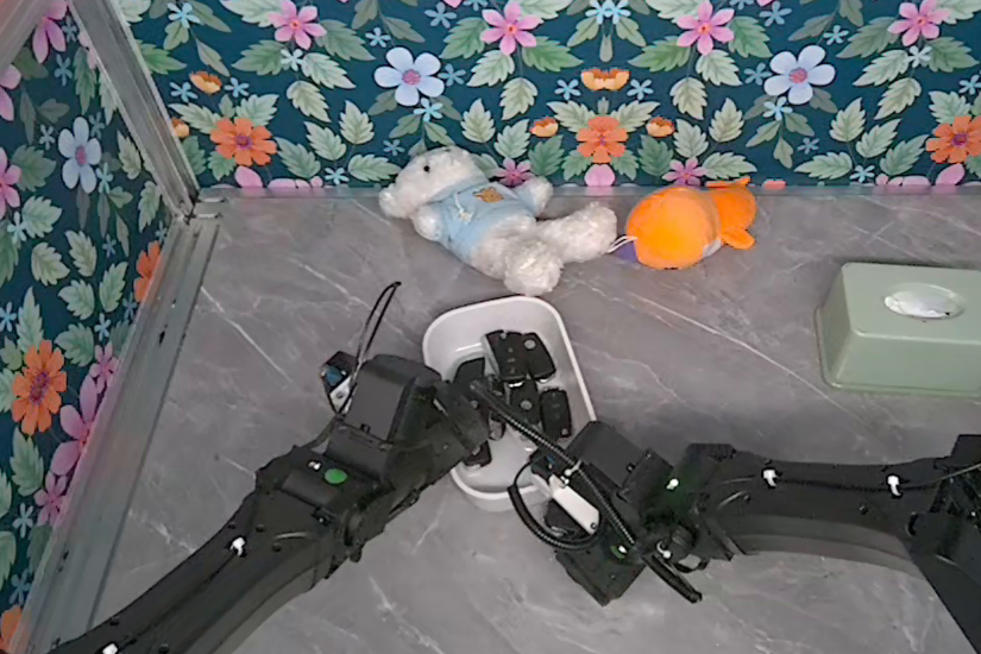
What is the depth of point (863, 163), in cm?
123.1
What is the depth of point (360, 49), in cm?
108.5
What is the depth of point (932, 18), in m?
1.06
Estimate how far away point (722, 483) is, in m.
0.64
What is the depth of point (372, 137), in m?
1.19
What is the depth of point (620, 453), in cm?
71.6
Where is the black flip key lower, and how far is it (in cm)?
(517, 358), 101.4 cm
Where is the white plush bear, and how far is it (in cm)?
(508, 233), 105.3 cm
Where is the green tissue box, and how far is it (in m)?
(938, 331), 0.971 m
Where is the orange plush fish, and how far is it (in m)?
(670, 227), 1.091 m
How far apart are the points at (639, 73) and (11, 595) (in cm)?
92.1
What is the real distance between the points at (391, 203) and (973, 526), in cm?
80.8
